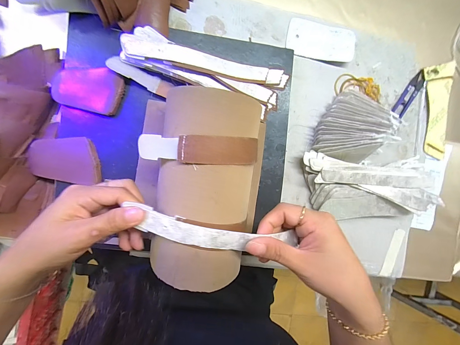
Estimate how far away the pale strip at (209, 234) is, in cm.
22.5
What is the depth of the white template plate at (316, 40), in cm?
36.0
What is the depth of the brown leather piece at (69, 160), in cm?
30.6
